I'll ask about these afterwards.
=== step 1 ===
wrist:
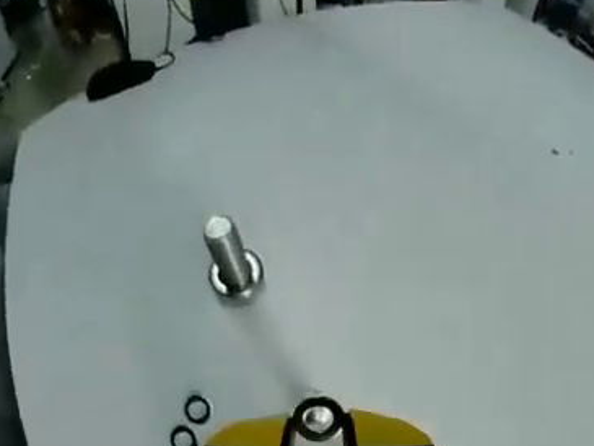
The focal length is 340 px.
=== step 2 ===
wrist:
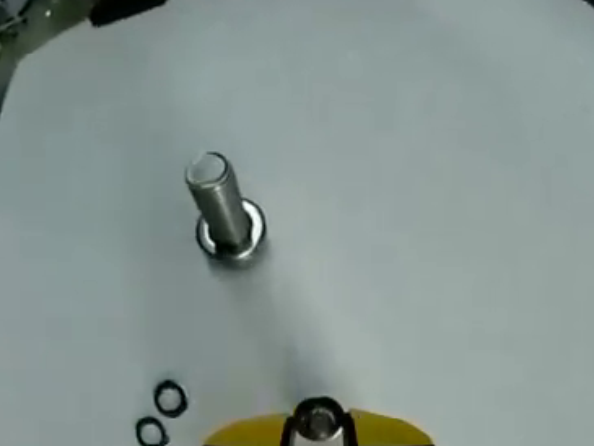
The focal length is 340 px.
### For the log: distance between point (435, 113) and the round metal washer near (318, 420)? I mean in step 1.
About 34.8cm.

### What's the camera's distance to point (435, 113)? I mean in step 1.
About 35.6cm.

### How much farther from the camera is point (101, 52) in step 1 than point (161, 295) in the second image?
242.3cm.

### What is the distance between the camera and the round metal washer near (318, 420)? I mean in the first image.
About 11.2cm.

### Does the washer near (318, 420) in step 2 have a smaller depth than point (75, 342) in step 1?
Yes.

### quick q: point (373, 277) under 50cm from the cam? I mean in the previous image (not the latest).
Yes.

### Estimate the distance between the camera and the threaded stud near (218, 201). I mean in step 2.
About 13.7cm.

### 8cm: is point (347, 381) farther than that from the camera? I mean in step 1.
Yes.

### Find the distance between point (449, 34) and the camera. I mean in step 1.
About 51.8cm.

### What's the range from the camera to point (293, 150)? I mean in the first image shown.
About 31.9cm.

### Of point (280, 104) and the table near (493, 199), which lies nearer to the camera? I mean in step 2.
The table near (493, 199).

